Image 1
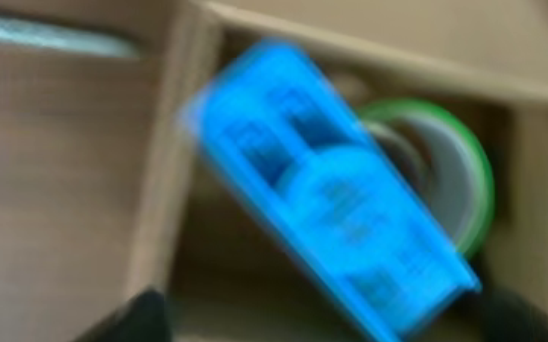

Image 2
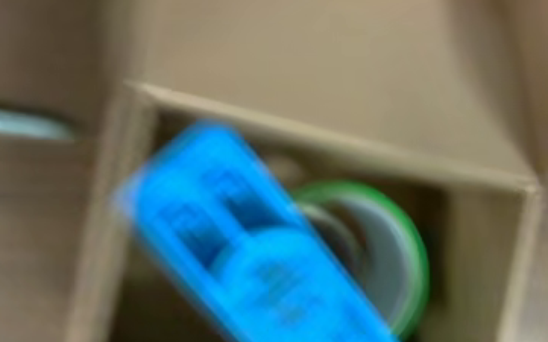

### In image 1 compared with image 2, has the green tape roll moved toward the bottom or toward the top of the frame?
toward the top

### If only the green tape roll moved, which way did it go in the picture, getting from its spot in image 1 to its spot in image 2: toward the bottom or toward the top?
toward the bottom

